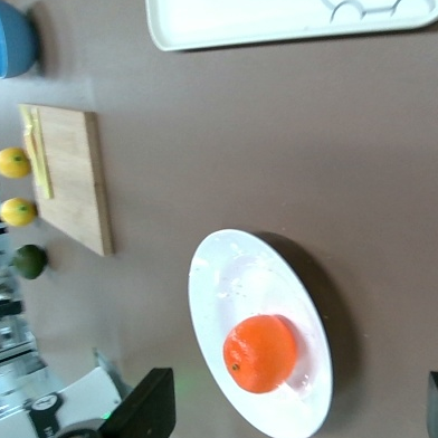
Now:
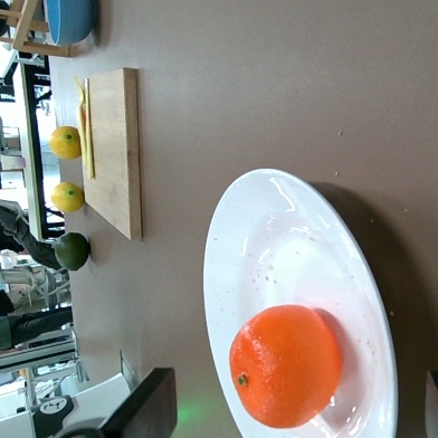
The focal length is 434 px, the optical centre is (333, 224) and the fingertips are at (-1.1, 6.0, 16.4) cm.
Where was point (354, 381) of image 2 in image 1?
[305, 359]
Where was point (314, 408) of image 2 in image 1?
[282, 378]
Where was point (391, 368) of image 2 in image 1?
[327, 352]
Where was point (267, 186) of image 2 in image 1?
[235, 239]
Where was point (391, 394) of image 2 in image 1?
[328, 364]
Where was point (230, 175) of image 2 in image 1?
[200, 216]
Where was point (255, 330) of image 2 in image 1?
[240, 335]
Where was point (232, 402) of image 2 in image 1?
[221, 381]
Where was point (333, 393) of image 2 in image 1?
[293, 368]
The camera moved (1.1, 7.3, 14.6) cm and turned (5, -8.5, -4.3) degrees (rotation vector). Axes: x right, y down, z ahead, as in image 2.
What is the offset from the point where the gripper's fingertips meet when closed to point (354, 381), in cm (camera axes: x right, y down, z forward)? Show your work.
Match in image 1: (305, 359)
Lens distortion: small
Corrected for the turn = (305, 359) rotated by (-5, 8.5, 4.3) degrees = (358, 402)
Shift in y = 402 − 381 = 21 px
Pixels from centre = 402 − 224 = 178 px
Depth = (focal length × move down − pixels from centre × move ahead) / shift = (434 × 7.3 − 178 × 14.6) / 21 = (3168.2 − 2598.8) / 21 = 569.4 / 21 = 27.1 cm
Right of the camera = (x − centre x) × depth / focal length = (354 − 333) × 27.1 / 434 = 1.3 cm
Down from the camera = (y − centre y) × depth / focal length = (381 − 224) × 27.1 / 434 = 9.8 cm
Offset = (right, down, depth) − fingertips = (1.3, 9.8, 27.1) − (-1.1, 6.0, 16.4) = (2.4, 3.8, 10.7) cm
Between the fingers? no
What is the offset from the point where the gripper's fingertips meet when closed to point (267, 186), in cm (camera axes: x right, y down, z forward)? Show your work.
Match in image 1: (235, 239)
Lens distortion: small
Corrected for the turn = (235, 239) rotated by (-5, 8.5, 4.3) degrees = (298, 272)
Shift in y = 272 − 186 = 86 px
Pixels from centre = 272 − 224 = 48 px
Depth = (focal length × move down − pixels from centre × move ahead) / shift = (434 × 7.3 − 48 × 14.6) / 86 = (3168.2 − 700.8) / 86 = 2467.4 / 86 = 28.7 cm
Right of the camera = (x − centre x) × depth / focal length = (267 − 333) × 28.7 / 434 = -4.4 cm
Down from the camera = (y − centre y) × depth / focal length = (186 − 224) × 28.7 / 434 = -2.5 cm
Offset = (right, down, depth) − fingertips = (-4.4, -2.5, 28.7) − (-1.1, 6.0, 16.4) = (-3.3, -8.5, 12.3) cm
Between the fingers? no
